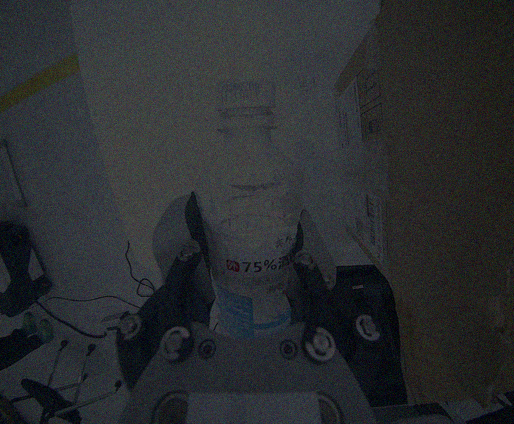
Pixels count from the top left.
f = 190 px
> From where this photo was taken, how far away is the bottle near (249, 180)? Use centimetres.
Roughly 9.2 centimeters.
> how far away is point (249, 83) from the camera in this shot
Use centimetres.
Roughly 8.7 centimeters.
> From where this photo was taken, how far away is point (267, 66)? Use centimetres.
Roughly 28.9 centimeters.
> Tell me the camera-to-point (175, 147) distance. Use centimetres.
Roughly 35.0 centimeters.
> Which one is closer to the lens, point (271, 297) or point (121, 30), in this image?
Point (271, 297).
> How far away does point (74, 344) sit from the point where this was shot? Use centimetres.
Roughly 157.1 centimeters.
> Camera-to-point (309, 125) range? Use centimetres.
Roughly 30.4 centimeters.
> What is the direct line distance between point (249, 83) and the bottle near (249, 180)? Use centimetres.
Roughly 4.5 centimeters.
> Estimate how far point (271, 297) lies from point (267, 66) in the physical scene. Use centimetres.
Roughly 33.0 centimeters.
